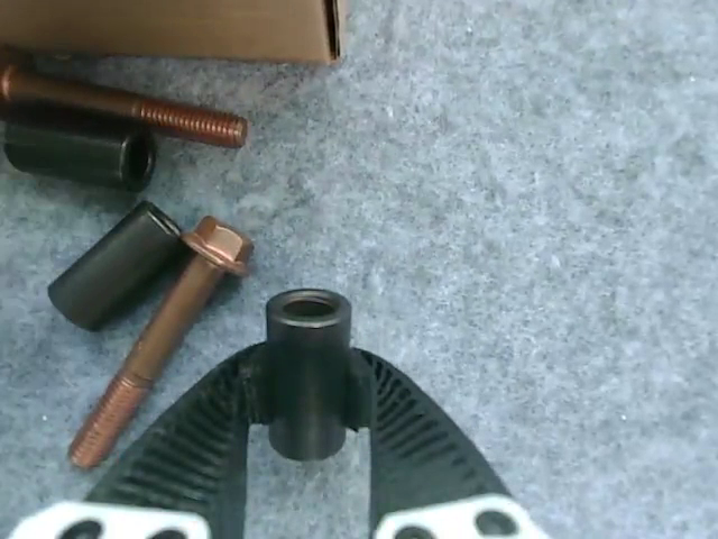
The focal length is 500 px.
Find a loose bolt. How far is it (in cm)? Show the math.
Position in the image: (163, 336)
Edges: (72, 443), (230, 230)
Size in pixels = √((230 - 72)² + (443 - 230)²) = 265 px
Actual size ≈ 7.1 cm
Distance = focal length × actual size / size in pixels = 500 × 7.1 / 265 = 13.4 cm
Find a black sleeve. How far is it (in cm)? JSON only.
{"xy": [306, 332], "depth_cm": 10.2}
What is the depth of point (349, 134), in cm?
14.7
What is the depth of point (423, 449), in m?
0.09
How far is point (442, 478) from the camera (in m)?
0.08
